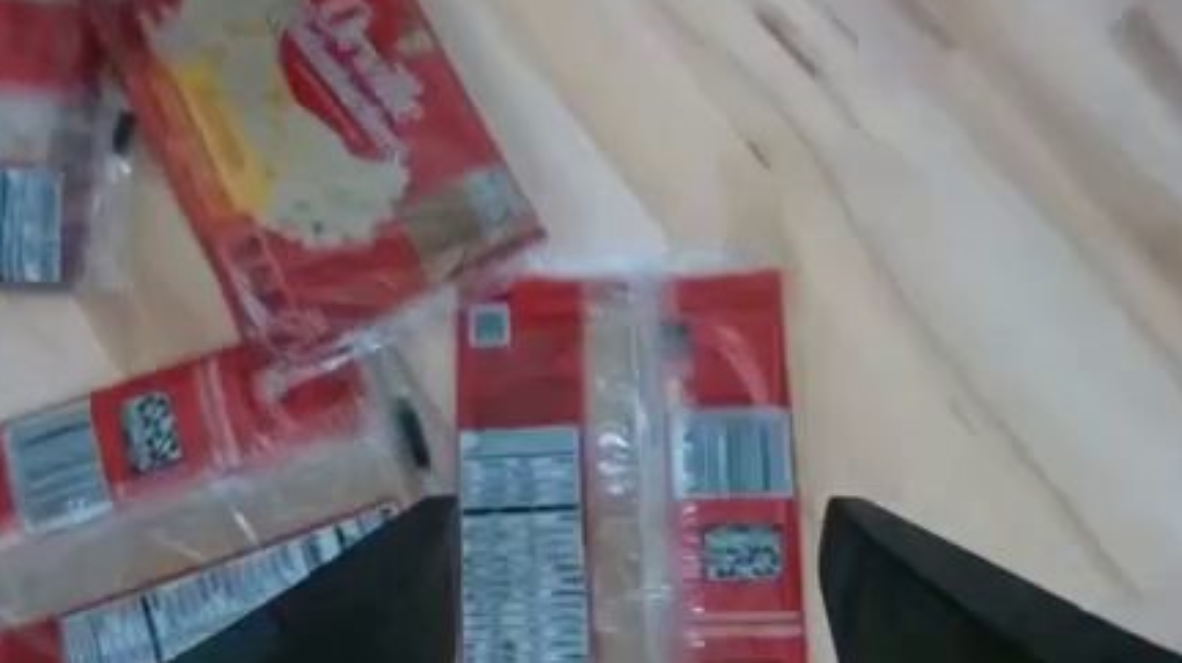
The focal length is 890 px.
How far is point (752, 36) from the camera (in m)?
0.319
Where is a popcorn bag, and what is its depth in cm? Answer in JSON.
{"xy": [352, 201], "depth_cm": 30.0}
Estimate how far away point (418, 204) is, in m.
0.301
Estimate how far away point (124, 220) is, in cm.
30.0
